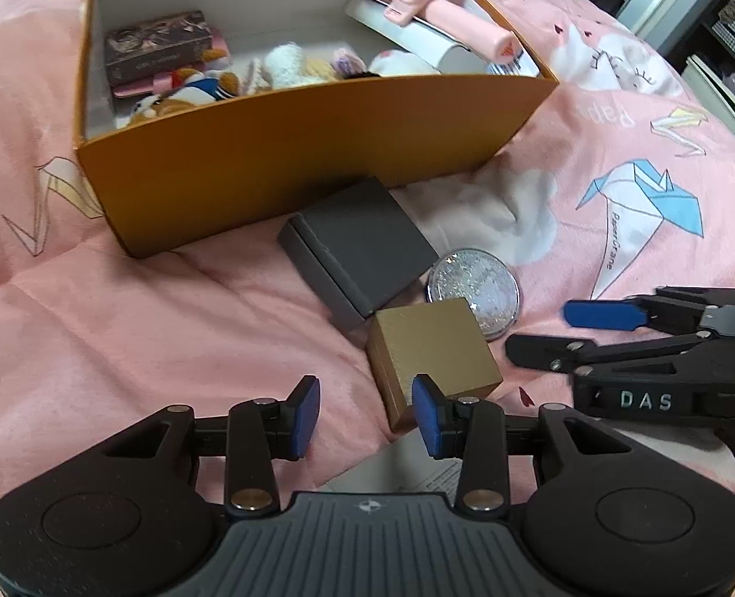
<question>I need the actual distance from the dark patterned case seen at column 161, row 44 to the orange box seen at column 314, row 150, not the on-screen one. I need it in centimetres. Answer in JSON.</question>
<answer>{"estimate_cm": 17.1}</answer>
<question>What's the distance from my viewpoint to the white tube seen at column 451, row 44, in centimetres? Answer in JSON.</question>
<answer>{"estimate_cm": 24.2}</answer>
<question>Tell me the distance from the camera to the grey box seen at column 361, row 239. I need it in centimetres. Answer in JSON.</question>
<answer>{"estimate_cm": 23.1}</answer>
<question>distance camera the orange box seen at column 314, row 150
I need it in centimetres. Answer in JSON.</question>
<answer>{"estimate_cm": 20.4}</answer>
<question>Assess if the dark patterned case seen at column 161, row 44 is at a larger distance from the camera than the pink bedspread seen at column 156, row 319. Answer in JSON.</question>
<answer>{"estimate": true}</answer>
<question>How much distance separates the camera from the round glittery disc seen at column 478, row 282, in centimetres? Answer in JSON.</question>
<answer>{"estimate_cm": 28.1}</answer>
<question>Depth to the gold box seen at column 430, row 350, please. I need it in centimetres. Answer in JSON.</question>
<answer>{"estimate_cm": 21.0}</answer>
<question>Please compute the straight-line distance between the gold box seen at column 430, row 350 and the round glittery disc seen at column 478, row 282. I need it in centimetres. Answer in JSON.</question>
<answer>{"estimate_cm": 9.4}</answer>
